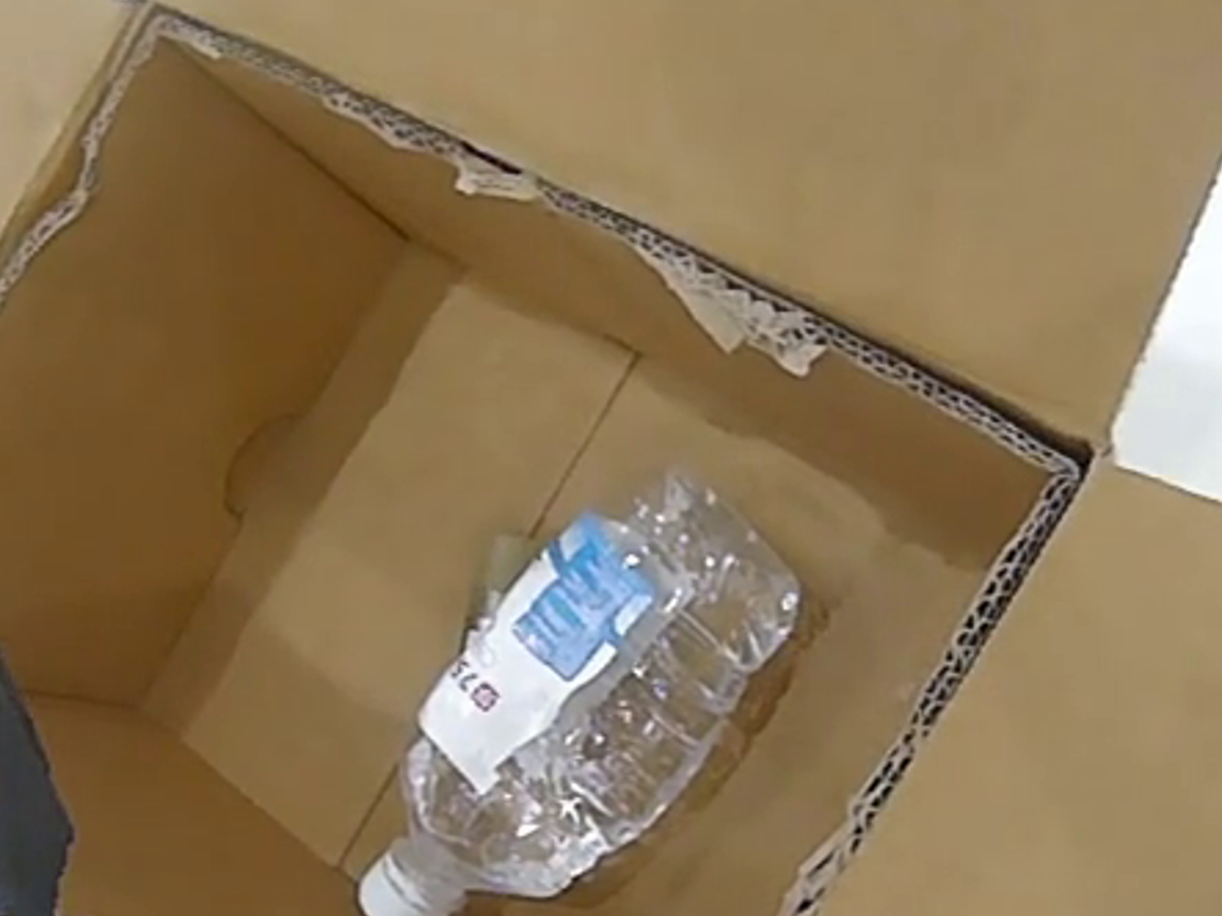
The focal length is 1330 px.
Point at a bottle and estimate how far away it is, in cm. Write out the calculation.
Location: (597, 691)
Edge pixels: (464, 650), (672, 806)
Apparent span = √((672 - 464)² + (806 - 650)²) = 260 px
Physical span ≈ 8.3 cm
Distance from the camera = focal length × physical span / apparent span = 1330 × 8.3 / 260 = 42.5 cm
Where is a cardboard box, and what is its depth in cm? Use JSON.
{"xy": [644, 42], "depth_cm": 29.4}
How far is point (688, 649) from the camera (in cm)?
41.7
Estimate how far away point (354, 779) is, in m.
0.49
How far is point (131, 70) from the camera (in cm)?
39.6
